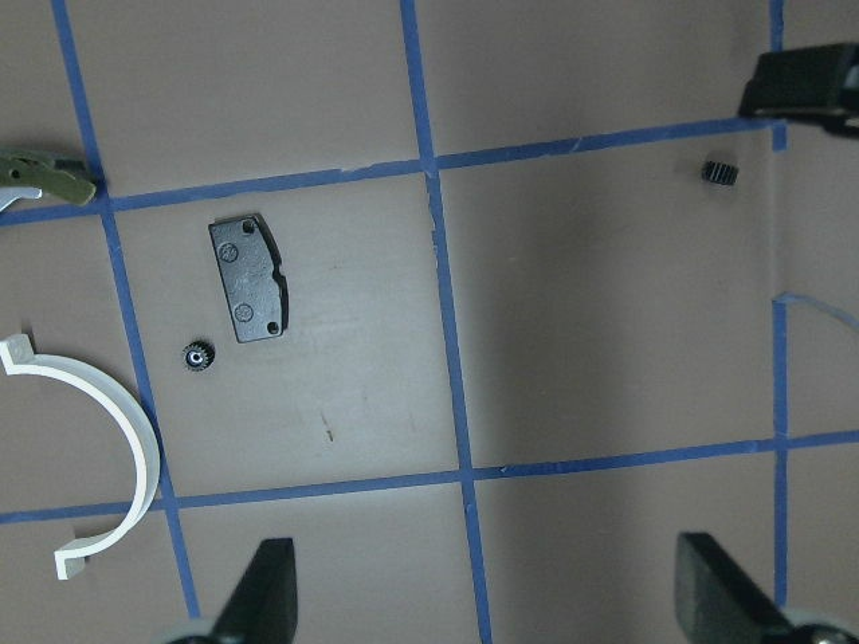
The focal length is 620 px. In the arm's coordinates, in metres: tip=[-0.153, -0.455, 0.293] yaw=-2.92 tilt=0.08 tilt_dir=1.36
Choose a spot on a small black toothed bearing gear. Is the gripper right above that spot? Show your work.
Small black toothed bearing gear: at (197, 354)
Where the gripper would land: (465, 326)
Gap right in the image ≈ -0.203 m
Gap up in the image ≈ -0.017 m
Image right, in the arm's axes = (cos(yaw), sin(yaw)) = (cos(-2.92), sin(-2.92)) = (-0.976, -0.220)
Image up, in the arm's axes = (-sin(yaw), cos(yaw)) = (0.220, -0.976)
Move = gap right × image right + gap up × image up = -0.203 × (-0.976, -0.220) + (-0.017) × (0.220, -0.976) = (0.194, 0.061) m
Target = tip + move = (-0.153, -0.455) + (0.194, 0.061) = (0.041, -0.394) m
Distance to move = √(0.194² + 0.061²) = 0.203 m
Lined up (within 0.02 m)? 0.203 ≥ 0.02, so no
